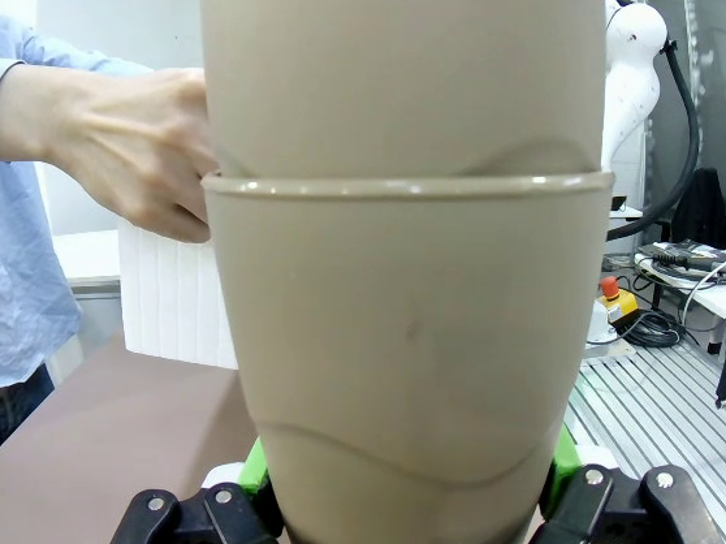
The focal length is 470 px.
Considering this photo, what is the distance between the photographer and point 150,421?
0.467 meters

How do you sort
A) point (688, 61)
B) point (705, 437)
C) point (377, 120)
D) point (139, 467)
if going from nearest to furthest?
point (377, 120), point (139, 467), point (705, 437), point (688, 61)

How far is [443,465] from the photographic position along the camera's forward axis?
74 millimetres

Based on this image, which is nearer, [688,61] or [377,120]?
[377,120]

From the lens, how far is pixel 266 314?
0.072 meters

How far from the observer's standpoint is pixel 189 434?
0.449 m

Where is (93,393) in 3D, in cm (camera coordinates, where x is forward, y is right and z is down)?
(51.8, -34.3, 15.4)

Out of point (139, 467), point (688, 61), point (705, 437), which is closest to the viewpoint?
point (139, 467)

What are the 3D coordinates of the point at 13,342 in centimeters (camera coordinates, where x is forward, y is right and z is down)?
(53.0, -49.0, 9.9)

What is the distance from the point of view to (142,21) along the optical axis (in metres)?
2.373

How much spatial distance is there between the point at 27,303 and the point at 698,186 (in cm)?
300.9

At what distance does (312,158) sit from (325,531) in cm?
7.2

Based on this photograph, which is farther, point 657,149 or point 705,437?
point 657,149

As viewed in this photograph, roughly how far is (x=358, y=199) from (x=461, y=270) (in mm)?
17

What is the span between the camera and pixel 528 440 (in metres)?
0.079

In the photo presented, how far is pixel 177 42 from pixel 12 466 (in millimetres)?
3321

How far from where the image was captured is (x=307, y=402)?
0.074 meters

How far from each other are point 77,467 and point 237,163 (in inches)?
18.18

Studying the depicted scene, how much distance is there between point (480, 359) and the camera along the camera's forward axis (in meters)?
0.068

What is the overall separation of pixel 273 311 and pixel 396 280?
0.79 inches

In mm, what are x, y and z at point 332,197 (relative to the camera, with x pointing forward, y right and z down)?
(61, -4, -10)

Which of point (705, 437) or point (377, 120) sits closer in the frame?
point (377, 120)

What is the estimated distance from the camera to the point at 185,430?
0.455m
